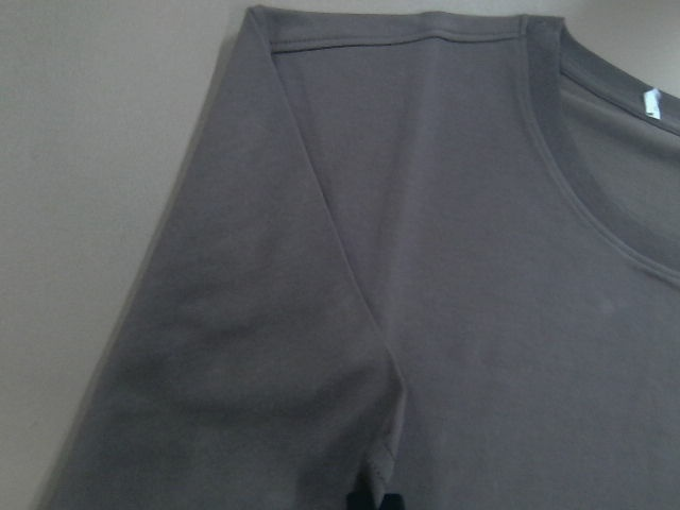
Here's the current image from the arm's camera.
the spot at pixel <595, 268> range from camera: 9.2 in
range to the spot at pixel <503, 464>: 7.9 in
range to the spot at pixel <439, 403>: 7.8 in
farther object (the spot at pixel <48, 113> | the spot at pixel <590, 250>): the spot at pixel <590, 250>
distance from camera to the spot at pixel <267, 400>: 7.1 in
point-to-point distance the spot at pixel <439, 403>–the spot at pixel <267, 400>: 2.7 in
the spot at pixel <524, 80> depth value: 9.5 in
